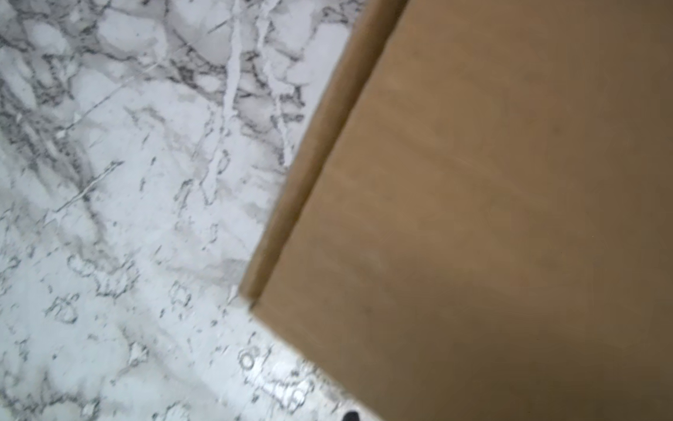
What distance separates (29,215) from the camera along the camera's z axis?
0.577ft

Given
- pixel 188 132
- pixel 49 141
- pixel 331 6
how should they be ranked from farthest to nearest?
pixel 49 141 → pixel 188 132 → pixel 331 6

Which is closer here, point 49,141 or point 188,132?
point 188,132

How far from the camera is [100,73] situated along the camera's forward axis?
161 millimetres

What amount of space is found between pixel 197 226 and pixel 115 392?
0.069m

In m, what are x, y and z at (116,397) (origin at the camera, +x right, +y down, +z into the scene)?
(-0.081, 0.066, 0.158)

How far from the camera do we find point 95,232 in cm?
16.2

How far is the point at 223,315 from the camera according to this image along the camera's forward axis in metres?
0.139

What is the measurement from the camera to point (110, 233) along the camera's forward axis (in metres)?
0.159

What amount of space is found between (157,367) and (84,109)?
0.311 ft

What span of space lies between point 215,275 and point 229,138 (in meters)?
0.044

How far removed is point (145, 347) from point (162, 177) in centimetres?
5.8

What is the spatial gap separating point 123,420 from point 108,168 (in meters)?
0.088

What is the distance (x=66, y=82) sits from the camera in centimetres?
16.8

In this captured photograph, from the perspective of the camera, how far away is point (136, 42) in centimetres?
15.4

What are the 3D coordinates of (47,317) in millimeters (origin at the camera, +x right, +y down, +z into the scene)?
(-113, 40, 172)

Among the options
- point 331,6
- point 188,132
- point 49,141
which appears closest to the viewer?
point 331,6

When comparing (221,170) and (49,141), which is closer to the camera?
(221,170)

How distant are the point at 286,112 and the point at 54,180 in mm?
104

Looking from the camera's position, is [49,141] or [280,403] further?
[49,141]

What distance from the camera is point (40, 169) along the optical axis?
6.82 inches

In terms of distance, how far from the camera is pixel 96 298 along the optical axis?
0.531ft

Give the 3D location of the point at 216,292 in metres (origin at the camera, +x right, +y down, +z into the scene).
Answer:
(-0.040, 0.026, 0.140)
